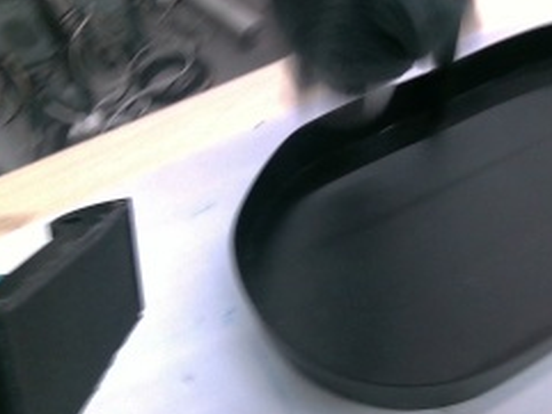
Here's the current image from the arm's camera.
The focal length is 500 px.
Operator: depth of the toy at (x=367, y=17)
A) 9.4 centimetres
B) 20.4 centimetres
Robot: B
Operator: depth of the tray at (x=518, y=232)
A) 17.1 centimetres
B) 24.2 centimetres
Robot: B
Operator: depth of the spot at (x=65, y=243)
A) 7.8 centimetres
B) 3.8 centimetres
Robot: A
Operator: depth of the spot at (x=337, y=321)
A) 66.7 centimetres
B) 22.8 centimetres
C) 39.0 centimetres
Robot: B
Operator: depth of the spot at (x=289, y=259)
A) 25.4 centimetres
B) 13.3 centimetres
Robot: A
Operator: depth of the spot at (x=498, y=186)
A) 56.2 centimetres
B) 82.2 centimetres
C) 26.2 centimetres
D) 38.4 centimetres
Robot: C
